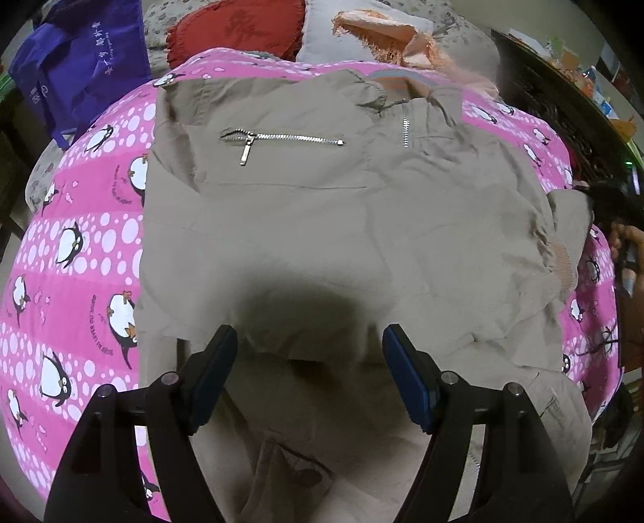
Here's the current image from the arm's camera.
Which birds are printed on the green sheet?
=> The sheet is pink, with penguins on it.
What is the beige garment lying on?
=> The beige garment is lying on a pink sheet with a penguin print.
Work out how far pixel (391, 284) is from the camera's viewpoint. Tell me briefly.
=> Pixel (391, 284) has a depth from the camera of 16 cm.
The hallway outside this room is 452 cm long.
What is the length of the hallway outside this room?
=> The hallway outside this room is 452 cm long.
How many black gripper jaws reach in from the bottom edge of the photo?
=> Two black gripper jaws reach in from the bottom edge.
